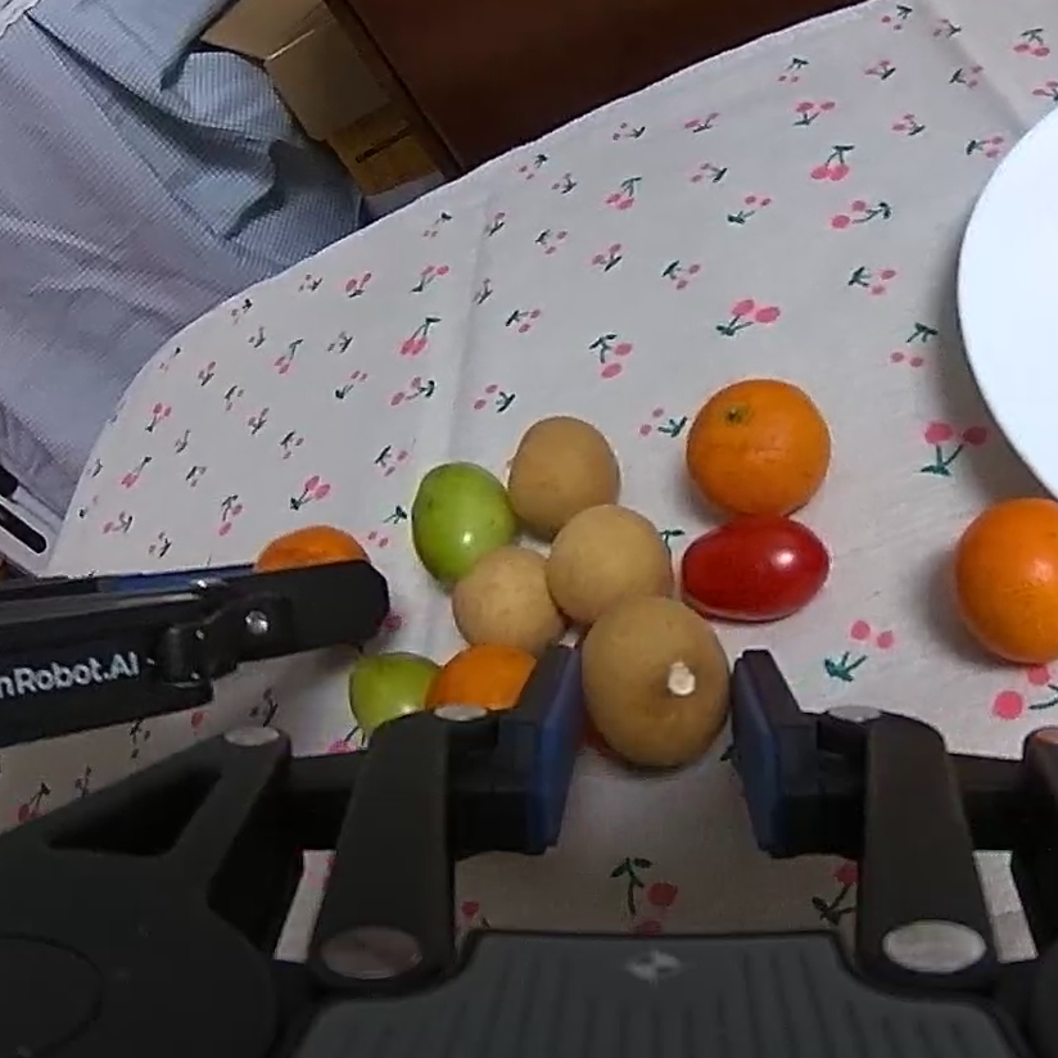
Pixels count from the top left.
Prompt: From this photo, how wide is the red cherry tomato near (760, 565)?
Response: 2.1 cm.

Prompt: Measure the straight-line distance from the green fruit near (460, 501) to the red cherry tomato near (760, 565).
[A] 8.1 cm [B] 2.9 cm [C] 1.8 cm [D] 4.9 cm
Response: A

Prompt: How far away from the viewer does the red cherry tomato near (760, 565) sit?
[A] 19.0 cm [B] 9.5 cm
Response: A

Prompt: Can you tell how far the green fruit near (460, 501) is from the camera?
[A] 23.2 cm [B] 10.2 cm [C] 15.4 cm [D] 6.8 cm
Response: A

